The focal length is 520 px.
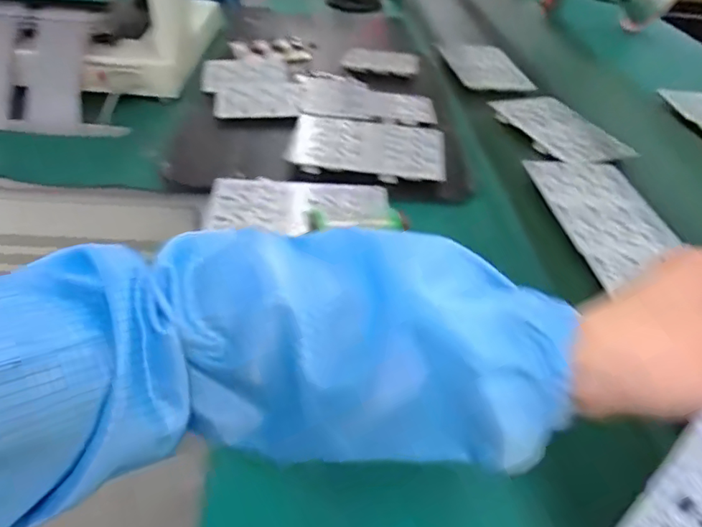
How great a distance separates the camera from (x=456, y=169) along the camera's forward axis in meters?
0.703

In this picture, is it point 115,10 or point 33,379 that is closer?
point 33,379

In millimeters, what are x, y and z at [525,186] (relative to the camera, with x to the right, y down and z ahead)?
(235, -104, 692)

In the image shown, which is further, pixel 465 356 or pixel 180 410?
pixel 180 410

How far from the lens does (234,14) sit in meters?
1.133

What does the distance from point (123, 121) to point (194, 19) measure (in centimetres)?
35.9

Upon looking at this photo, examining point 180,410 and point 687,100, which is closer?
point 180,410

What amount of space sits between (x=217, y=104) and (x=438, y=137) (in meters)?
0.354

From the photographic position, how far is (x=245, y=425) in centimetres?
29.4

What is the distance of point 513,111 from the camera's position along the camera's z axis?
2.841ft

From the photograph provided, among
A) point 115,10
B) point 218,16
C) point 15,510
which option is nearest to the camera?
point 15,510

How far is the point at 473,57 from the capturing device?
1021 millimetres

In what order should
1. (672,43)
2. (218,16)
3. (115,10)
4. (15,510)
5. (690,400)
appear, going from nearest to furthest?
1. (690,400)
2. (15,510)
3. (115,10)
4. (218,16)
5. (672,43)

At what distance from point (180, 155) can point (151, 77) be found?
9.74 inches

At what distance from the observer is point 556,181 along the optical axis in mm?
690

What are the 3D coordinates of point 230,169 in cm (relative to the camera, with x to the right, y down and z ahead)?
(-15.8, -12.3, 67.8)

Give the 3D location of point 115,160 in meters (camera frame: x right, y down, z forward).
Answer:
(-0.346, -0.151, 0.755)

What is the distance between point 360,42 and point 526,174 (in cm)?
58.6

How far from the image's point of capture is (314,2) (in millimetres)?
1473

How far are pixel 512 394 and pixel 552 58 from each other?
1.452 metres

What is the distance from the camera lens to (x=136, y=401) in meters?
0.251

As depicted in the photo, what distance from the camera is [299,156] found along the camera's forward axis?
69.8 centimetres

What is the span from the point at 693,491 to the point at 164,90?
0.933 meters
